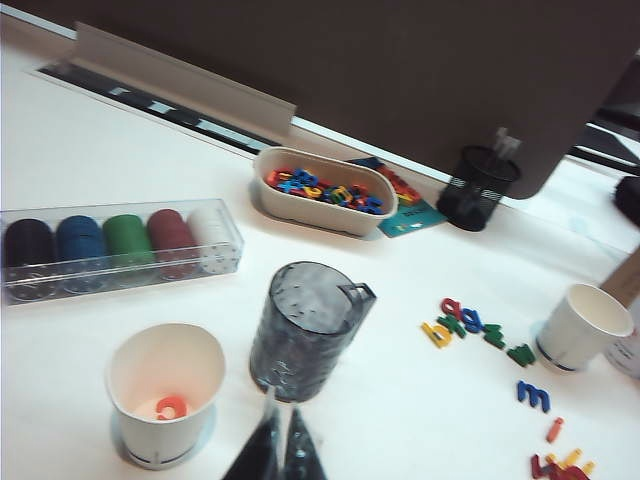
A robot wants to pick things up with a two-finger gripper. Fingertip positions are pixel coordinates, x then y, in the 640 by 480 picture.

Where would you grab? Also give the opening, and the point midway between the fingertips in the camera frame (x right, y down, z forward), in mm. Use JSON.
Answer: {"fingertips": [[256, 299], [358, 341]], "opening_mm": 90, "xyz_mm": [-15, 67, 373]}

